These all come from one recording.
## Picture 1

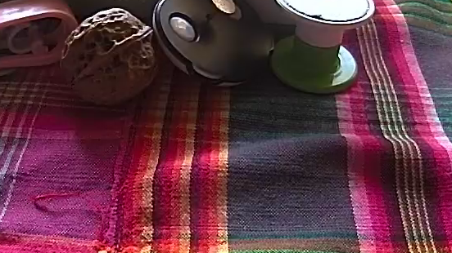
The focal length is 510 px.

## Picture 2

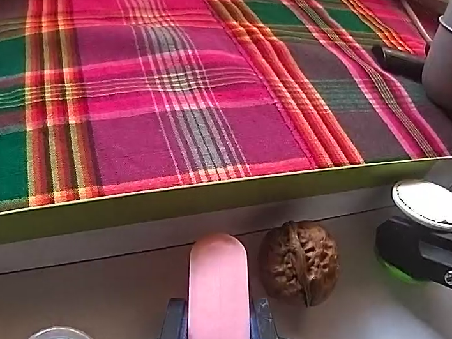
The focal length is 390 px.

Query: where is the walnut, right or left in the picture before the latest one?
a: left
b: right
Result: a
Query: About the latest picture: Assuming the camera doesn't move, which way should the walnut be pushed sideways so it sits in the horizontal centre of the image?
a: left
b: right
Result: a
